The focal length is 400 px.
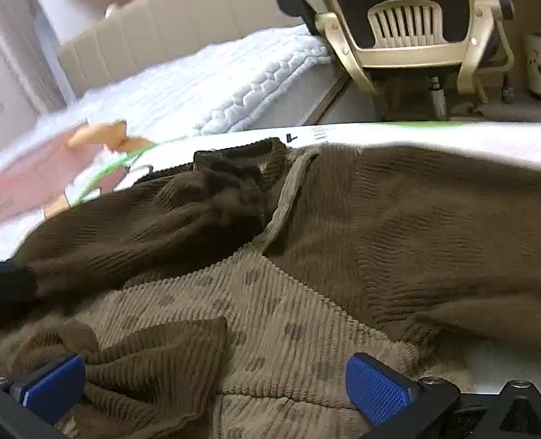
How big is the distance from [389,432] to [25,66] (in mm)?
2980

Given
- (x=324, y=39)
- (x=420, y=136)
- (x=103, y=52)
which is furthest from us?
(x=103, y=52)

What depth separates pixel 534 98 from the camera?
4.788ft

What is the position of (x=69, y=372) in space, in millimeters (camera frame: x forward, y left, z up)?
(98, 57, -43)

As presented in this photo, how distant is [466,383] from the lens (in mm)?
125

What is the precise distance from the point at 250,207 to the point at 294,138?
0.124 m

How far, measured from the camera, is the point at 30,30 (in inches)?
87.27

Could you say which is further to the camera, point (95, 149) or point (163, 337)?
point (95, 149)

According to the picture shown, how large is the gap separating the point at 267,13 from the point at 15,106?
1.983 m

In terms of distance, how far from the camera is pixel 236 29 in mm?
1381

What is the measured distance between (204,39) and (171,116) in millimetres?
987

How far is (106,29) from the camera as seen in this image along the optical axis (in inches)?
63.79

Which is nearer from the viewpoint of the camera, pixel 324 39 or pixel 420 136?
pixel 420 136

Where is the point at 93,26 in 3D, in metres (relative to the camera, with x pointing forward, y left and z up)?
(1.647, 0.812, 0.962)

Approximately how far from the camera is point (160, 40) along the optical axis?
1545mm

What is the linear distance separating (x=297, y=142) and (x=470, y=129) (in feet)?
0.452

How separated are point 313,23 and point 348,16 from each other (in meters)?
0.109

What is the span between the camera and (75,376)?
10.1cm

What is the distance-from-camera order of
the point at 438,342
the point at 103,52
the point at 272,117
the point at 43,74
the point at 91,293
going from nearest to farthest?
the point at 438,342, the point at 91,293, the point at 272,117, the point at 103,52, the point at 43,74

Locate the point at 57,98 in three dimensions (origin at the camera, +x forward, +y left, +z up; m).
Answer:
(2.433, 1.442, 0.887)

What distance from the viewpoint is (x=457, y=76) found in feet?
2.862

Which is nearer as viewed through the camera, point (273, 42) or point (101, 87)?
point (273, 42)

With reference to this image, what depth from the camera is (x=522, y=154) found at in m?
0.225
